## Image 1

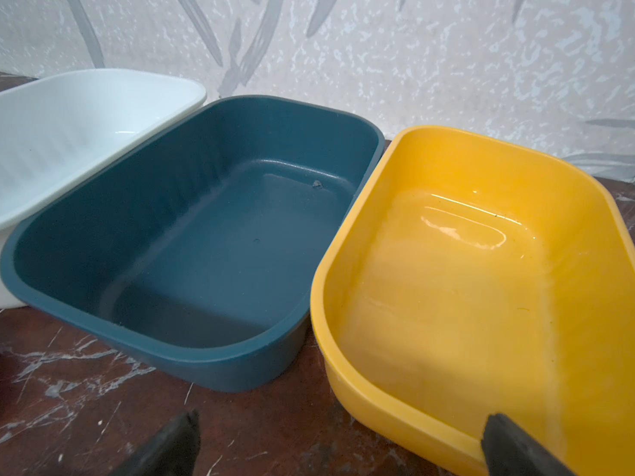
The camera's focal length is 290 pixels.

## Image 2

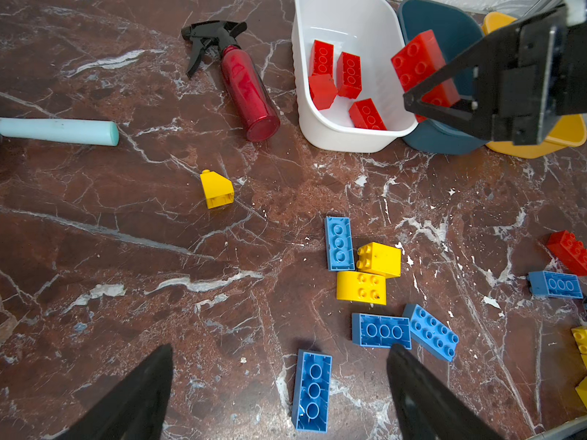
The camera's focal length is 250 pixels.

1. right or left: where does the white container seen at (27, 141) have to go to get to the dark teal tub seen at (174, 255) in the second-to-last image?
right
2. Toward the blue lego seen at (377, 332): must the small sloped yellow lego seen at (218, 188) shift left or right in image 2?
right
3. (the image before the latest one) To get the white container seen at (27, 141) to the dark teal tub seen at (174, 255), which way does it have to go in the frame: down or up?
down
